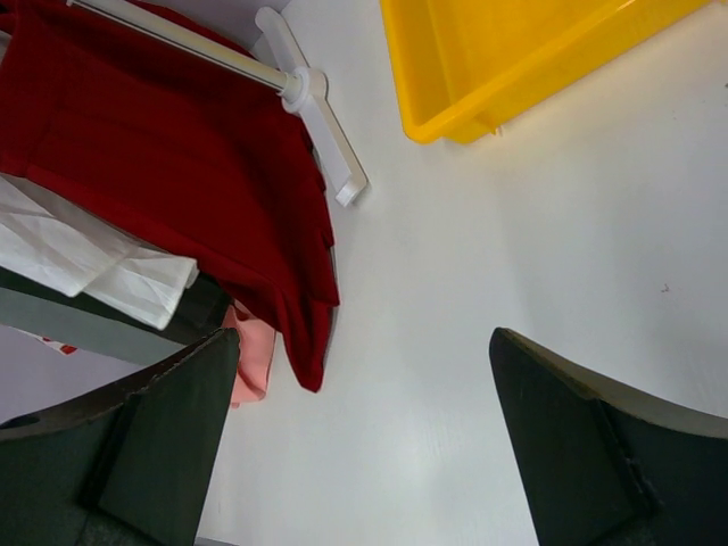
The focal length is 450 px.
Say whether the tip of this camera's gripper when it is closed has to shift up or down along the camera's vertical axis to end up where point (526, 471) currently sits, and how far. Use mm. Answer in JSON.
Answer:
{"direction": "down", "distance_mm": 32}

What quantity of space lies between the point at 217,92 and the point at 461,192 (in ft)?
0.965

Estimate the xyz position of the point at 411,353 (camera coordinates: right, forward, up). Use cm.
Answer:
(3.8, 39.5, -6.7)

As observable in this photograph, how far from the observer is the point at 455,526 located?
0.345 metres

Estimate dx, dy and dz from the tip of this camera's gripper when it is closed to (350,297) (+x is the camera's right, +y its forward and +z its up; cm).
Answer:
(-1.6, 31.0, -0.1)

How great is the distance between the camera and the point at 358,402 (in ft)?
1.427

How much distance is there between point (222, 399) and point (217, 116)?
388 millimetres

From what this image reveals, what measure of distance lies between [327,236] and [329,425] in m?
0.200

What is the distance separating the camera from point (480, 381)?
34.3 cm

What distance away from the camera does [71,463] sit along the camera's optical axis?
6.5 cm

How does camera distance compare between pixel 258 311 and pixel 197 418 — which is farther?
pixel 258 311

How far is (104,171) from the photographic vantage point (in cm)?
33.7

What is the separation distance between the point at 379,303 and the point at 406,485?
16.3cm

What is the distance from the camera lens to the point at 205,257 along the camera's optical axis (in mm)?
378

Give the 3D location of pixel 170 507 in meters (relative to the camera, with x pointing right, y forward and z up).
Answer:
(-0.044, 0.097, -0.051)

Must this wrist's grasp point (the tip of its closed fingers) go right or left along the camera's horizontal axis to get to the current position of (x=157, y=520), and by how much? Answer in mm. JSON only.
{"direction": "left", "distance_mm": 42}

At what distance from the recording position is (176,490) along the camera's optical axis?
101mm

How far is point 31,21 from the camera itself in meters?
0.355

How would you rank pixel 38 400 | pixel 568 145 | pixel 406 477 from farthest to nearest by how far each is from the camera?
pixel 38 400
pixel 406 477
pixel 568 145

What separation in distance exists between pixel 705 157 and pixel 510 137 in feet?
0.431

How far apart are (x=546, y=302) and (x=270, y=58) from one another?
536 millimetres

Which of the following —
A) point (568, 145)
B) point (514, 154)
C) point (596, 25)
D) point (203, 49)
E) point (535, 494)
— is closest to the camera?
point (535, 494)

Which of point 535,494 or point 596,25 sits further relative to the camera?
point 596,25

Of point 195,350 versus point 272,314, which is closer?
point 195,350

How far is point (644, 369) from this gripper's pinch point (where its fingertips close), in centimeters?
20.7

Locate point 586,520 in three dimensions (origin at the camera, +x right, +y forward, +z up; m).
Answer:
(0.042, 0.085, -0.047)

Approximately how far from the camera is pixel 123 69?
40.3cm
